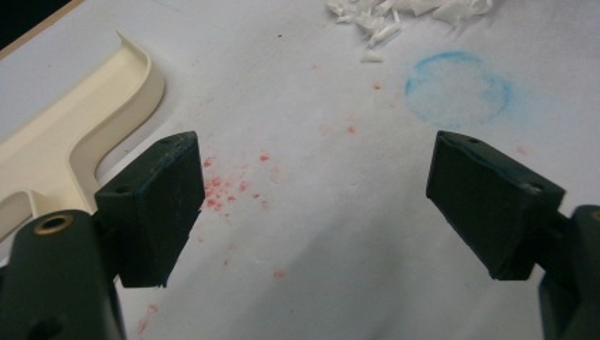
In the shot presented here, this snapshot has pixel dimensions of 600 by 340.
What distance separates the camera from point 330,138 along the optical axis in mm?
152

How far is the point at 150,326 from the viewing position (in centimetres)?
12.8

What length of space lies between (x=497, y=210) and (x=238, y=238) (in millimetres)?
101

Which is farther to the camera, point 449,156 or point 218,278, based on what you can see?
point 218,278

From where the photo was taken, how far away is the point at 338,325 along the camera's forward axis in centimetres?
11.0

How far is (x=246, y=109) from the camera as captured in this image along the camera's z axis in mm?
178

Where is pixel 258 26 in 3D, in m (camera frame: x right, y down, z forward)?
(-0.030, -0.103, 0.218)

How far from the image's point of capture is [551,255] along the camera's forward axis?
0.07 metres

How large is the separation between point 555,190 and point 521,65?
4.24 inches

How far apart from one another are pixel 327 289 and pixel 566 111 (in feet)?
0.40

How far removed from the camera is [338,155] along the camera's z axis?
146mm

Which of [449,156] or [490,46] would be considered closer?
[449,156]

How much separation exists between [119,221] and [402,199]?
101 mm

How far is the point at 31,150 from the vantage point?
214mm

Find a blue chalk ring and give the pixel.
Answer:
[457,88]

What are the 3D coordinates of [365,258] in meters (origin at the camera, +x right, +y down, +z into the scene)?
(0.025, 0.034, 0.119)

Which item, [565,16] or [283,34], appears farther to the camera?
[283,34]

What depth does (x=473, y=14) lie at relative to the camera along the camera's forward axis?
16.4cm
